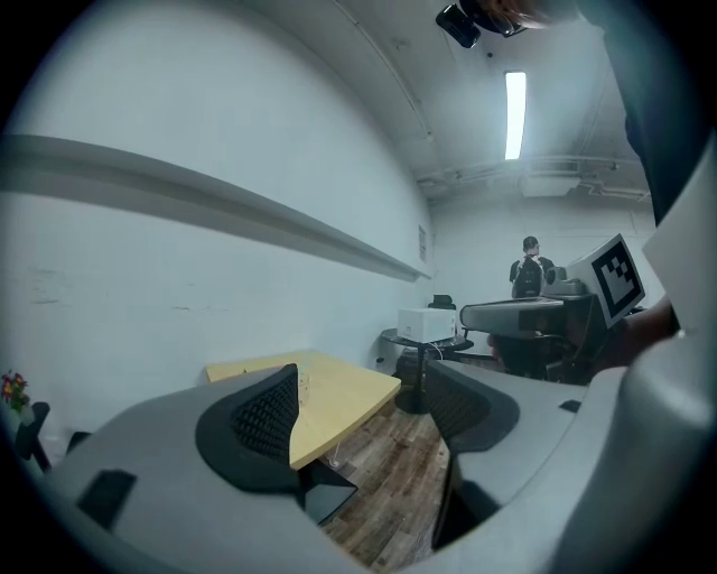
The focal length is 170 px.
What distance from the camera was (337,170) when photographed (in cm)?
97.8

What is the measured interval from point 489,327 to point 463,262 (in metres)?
3.134

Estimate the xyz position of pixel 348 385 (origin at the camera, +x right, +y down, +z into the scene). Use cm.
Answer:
(-4.4, 38.7, 60.0)

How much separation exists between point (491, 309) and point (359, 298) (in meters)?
1.290

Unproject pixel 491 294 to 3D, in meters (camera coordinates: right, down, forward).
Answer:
(2.213, 0.150, 2.445)

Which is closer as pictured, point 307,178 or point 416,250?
point 307,178

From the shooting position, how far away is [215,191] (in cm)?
51.9

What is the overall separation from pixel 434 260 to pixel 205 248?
318.8 cm

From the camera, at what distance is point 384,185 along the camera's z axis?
1.514 m

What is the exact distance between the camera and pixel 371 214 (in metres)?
1.306

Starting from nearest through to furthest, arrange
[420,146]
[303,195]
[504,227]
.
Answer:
[303,195] → [420,146] → [504,227]

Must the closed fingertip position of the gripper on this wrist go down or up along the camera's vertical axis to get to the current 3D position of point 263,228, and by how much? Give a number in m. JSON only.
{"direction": "up", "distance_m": 0.344}

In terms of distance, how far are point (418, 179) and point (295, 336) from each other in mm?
2846

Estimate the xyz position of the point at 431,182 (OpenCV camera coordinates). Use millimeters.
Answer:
(1183, -1709, 2424)

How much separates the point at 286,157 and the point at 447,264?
2954 millimetres

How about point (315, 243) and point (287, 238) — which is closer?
point (287, 238)

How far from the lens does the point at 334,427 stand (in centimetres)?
35.9

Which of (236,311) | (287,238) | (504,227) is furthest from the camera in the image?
(504,227)

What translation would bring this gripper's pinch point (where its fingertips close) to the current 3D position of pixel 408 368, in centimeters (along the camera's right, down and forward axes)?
(58.7, 97.5, 182.3)

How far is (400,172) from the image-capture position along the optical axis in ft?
6.160

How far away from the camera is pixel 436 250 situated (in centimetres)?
298.6

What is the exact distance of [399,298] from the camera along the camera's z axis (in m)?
2.079

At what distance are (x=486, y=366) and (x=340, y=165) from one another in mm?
3160

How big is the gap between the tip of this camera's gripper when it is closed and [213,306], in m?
0.795

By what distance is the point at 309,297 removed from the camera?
3.330 ft

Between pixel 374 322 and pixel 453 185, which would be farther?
pixel 453 185

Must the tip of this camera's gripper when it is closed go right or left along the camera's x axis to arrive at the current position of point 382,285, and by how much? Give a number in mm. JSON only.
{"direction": "right", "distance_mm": 223}
